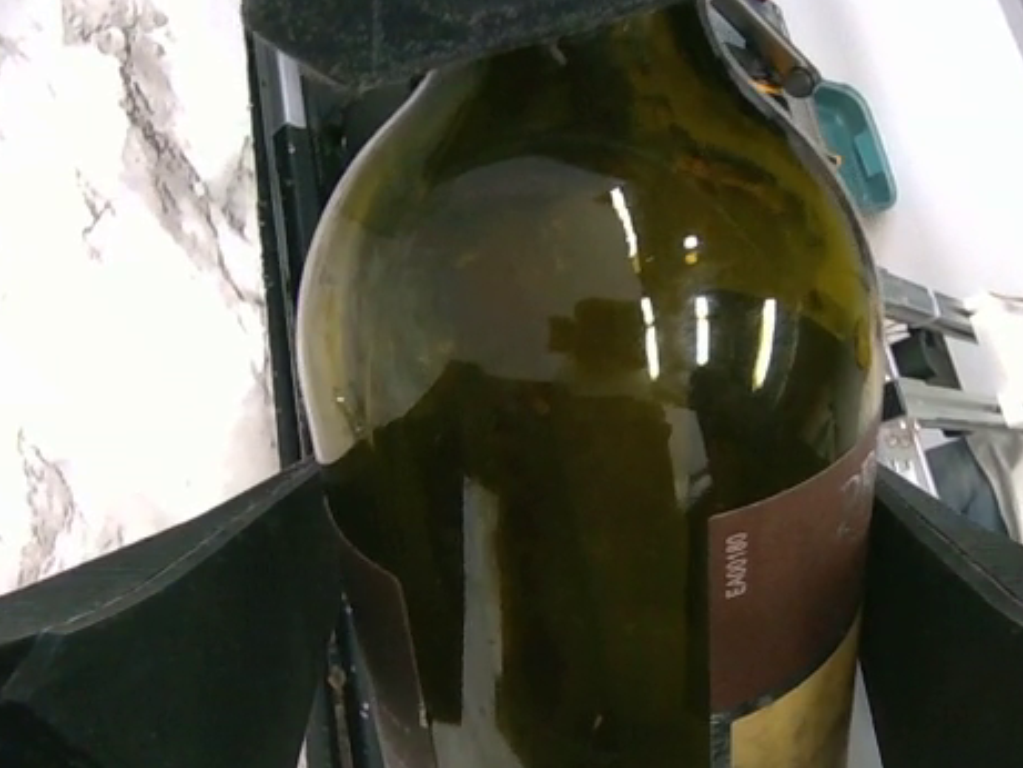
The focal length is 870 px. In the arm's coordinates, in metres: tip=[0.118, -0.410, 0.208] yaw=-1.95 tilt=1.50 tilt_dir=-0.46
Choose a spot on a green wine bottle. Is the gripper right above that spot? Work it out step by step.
Green wine bottle: at (591, 305)
Where the gripper would land: (154, 675)
Offset right in the picture ≈ -0.046 m (measured in the arm's xy plane; from this camera angle, the point appears right of the landing spot)
Offset up in the picture ≈ -0.017 m (measured in the arm's xy plane; from this camera angle, the point appears above the landing spot)
Picture right, in the arm's axes = (cos(yaw), sin(yaw)) = (cos(-1.95), sin(-1.95)) = (-0.370, -0.929)
Picture up, in the arm's axes = (-sin(yaw), cos(yaw)) = (0.929, -0.370)
Move = offset right · picture right + offset up · picture up = -0.046 · (-0.370, -0.929) + (-0.017) · (0.929, -0.370) = (0.001, 0.049) m
New position = tip + move = (0.118, -0.410) + (0.001, 0.049) = (0.119, -0.361) m
Length of the move = √(0.001² + 0.049²) = 0.049 m
Lined up (within 0.02 m)? 0.049 ≥ 0.02, so no
